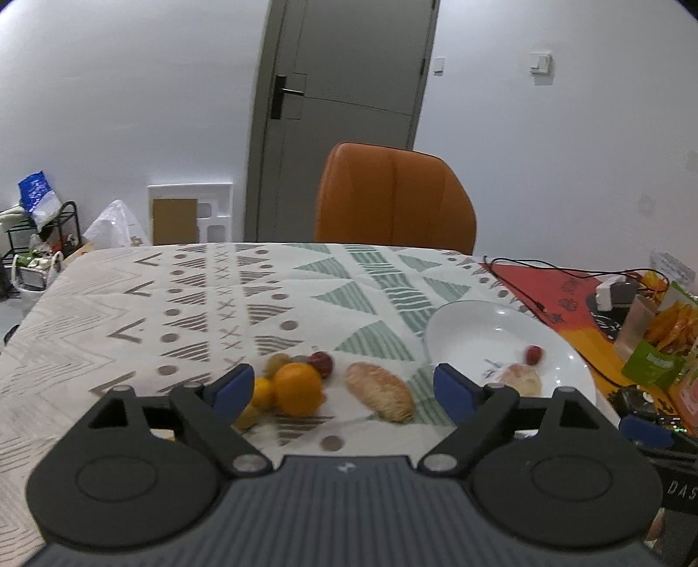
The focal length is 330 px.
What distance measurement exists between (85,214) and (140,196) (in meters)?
0.37

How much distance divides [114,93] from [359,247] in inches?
61.93

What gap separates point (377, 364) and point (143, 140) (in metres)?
1.64

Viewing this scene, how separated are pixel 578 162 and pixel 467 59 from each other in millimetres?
805

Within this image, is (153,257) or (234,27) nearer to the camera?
(153,257)

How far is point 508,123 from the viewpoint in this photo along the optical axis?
3.340 ft

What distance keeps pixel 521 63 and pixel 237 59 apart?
1.26 m

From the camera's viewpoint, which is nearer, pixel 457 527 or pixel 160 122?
pixel 457 527

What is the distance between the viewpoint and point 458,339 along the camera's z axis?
34.8 centimetres

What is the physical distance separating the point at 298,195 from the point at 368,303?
4.615 ft

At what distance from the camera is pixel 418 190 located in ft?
2.75

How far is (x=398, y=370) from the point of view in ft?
1.00

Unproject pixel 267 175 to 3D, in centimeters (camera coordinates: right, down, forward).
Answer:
(-40.4, -59.5, 157.1)

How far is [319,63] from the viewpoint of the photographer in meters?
1.33

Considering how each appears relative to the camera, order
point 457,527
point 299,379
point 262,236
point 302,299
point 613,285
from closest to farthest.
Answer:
point 457,527 → point 299,379 → point 302,299 → point 613,285 → point 262,236

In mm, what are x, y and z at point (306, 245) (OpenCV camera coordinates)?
(-66, -75, 530)

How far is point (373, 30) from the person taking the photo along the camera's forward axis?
4.225 ft

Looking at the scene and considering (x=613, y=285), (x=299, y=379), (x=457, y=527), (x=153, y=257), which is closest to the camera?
(x=457, y=527)

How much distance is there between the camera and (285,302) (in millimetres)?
361

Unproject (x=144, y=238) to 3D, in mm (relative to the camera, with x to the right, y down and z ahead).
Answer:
(-1006, -261, 1379)

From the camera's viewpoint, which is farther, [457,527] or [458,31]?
[458,31]

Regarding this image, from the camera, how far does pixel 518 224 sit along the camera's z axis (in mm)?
1047

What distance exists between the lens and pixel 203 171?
1.46 metres
